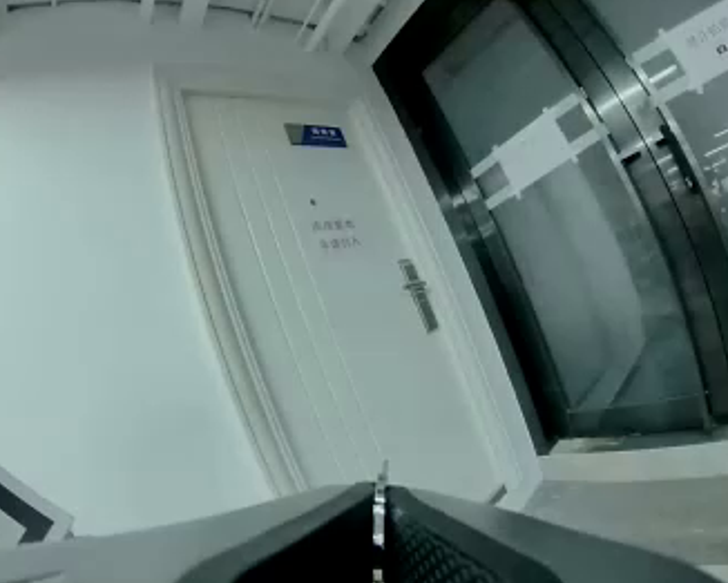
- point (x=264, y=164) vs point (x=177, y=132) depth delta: 0.19 m
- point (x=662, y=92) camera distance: 0.87 m
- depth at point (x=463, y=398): 1.37 m
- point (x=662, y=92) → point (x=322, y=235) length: 1.39 m
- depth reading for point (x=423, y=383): 1.29 m
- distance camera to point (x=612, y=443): 1.19 m
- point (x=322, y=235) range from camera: 1.28 m
